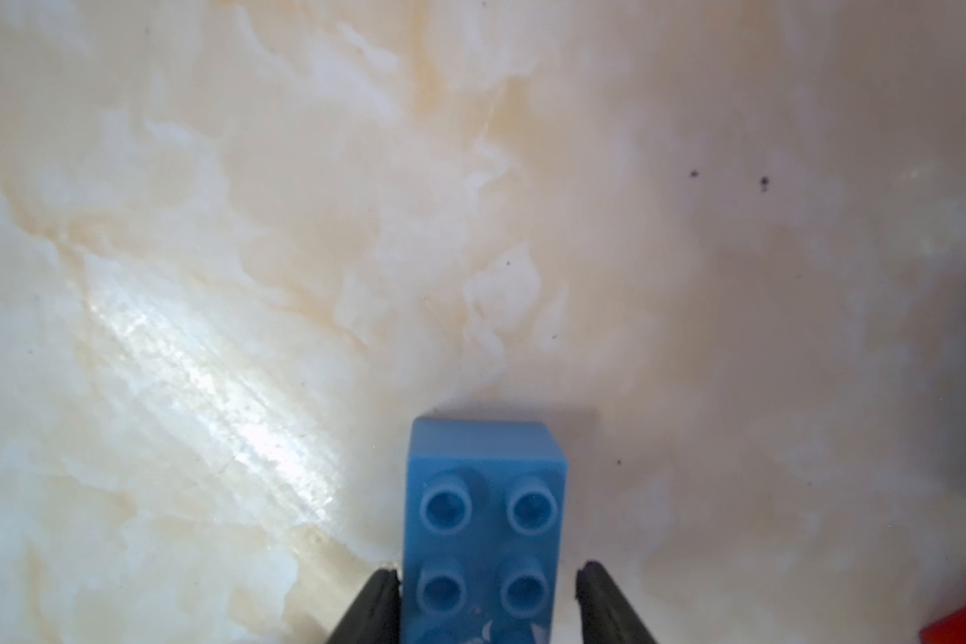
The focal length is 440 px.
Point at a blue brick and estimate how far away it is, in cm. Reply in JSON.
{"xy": [487, 470], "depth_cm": 8.3}
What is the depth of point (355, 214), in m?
0.09
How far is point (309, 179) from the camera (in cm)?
9.0
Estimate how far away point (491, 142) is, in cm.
9.3
